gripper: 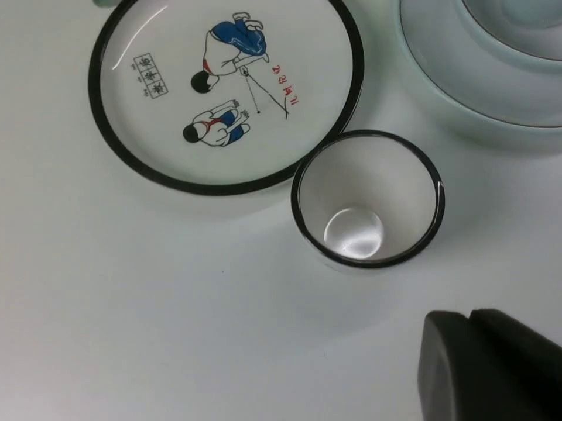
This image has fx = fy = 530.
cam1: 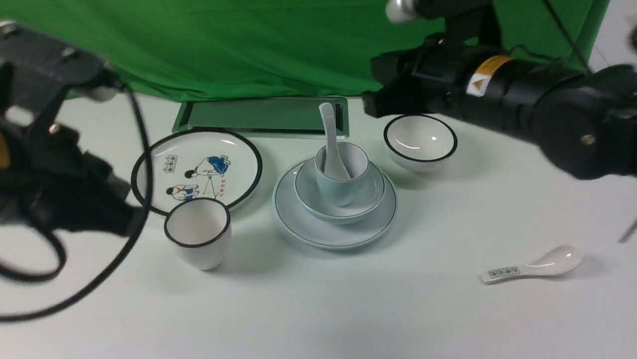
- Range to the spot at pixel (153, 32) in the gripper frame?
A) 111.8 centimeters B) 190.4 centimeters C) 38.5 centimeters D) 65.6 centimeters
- C) 38.5 centimeters
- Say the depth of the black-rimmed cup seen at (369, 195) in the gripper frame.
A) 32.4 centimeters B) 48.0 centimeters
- A) 32.4 centimeters
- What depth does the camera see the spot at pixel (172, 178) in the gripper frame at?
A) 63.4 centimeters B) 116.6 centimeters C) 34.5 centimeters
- C) 34.5 centimeters
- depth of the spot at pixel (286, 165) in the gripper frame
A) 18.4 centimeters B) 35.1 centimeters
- B) 35.1 centimeters
